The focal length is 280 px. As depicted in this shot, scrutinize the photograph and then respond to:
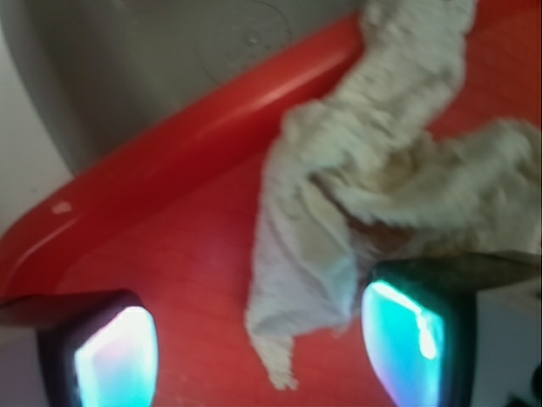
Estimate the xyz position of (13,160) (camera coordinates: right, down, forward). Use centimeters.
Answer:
(-8.3, -1.6, 8.8)

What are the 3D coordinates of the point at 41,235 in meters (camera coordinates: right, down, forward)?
(-0.055, 0.007, 0.068)

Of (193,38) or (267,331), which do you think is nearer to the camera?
(267,331)

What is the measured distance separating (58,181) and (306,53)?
85 millimetres

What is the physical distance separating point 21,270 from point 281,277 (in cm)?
7.0

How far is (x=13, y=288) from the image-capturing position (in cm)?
7.3

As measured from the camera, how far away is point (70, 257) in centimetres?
8.0

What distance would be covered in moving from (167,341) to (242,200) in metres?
0.049

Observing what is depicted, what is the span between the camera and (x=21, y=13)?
0.086 m

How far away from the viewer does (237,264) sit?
8.2 centimetres

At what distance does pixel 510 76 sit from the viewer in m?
0.077

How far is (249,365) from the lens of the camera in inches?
3.29

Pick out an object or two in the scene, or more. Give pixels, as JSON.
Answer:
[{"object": "white paper", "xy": [373, 187]}]

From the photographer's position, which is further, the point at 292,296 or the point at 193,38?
the point at 193,38

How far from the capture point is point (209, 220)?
82 mm

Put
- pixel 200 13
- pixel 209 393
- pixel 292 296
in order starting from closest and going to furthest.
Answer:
pixel 292 296
pixel 209 393
pixel 200 13

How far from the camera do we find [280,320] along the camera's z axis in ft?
0.220

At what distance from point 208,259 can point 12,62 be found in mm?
96
